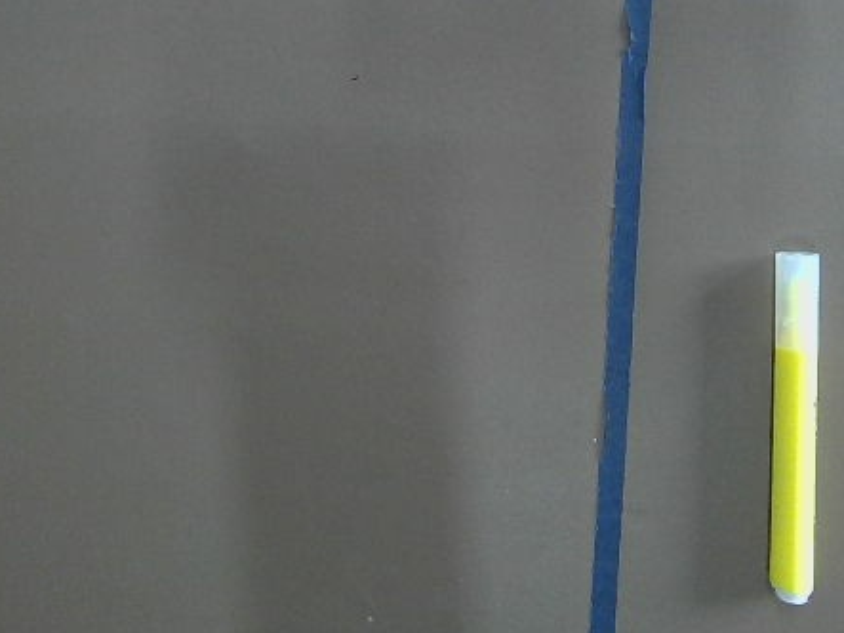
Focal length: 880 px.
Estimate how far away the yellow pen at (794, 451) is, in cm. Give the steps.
Real span ≈ 13.3 cm
Endpoints: (791, 603), (798, 252)
Span in the image = √((798 - 791)² + (603 - 252)²) = 351 px
Distance from the camera = focal length × real span / span in the image = 880 × 13.3 / 351 = 33.3 cm
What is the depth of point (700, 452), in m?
0.344
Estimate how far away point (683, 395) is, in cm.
34.3
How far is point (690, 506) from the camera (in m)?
0.345
